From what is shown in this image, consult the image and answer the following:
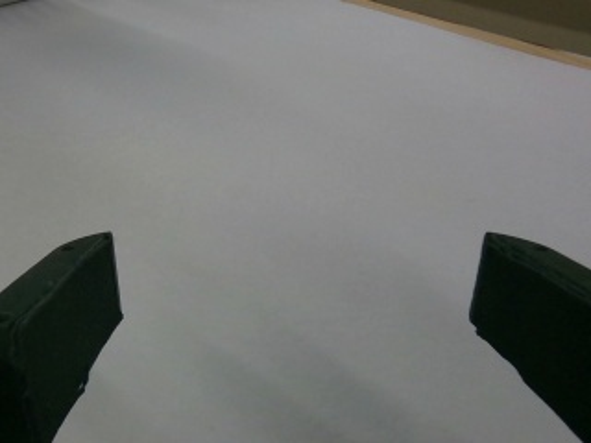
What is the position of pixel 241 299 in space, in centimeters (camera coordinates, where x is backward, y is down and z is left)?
(-14.6, 2.9, 2.0)

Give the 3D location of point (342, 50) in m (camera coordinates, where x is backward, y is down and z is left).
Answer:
(-0.316, -0.133, -0.036)

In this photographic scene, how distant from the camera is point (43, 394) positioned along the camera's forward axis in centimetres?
5.9

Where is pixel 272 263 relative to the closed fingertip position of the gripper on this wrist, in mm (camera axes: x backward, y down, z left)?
(-48, 10, 8)

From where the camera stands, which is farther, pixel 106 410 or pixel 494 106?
pixel 494 106

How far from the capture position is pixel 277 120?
23.5 cm

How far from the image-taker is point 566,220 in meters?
0.20

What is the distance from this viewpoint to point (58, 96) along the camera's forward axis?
8.94 inches

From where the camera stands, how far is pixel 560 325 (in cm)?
7.7

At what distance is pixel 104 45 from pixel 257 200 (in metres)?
0.20

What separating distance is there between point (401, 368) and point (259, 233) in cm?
7.5

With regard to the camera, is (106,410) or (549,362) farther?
(106,410)

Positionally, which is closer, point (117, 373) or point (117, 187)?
point (117, 373)

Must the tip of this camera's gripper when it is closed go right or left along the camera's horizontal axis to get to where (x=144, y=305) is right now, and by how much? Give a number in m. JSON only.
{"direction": "left", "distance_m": 0.052}

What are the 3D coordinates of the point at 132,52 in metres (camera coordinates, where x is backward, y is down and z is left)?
(-0.279, -0.122, 0.118)

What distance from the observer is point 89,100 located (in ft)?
0.75

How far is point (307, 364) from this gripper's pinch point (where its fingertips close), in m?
0.04

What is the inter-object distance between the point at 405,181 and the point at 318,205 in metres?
0.05

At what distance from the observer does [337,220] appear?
0.18 metres

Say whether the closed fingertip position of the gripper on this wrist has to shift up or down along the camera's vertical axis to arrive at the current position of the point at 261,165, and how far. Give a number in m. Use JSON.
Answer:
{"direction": "up", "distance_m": 0.035}

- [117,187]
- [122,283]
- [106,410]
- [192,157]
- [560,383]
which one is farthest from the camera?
[192,157]

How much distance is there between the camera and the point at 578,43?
1.17 metres

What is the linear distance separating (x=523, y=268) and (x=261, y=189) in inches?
4.96

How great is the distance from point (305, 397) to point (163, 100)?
189 mm

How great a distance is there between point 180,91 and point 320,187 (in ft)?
0.39

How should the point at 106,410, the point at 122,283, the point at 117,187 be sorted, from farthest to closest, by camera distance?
the point at 117,187
the point at 122,283
the point at 106,410

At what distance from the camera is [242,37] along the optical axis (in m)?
0.32
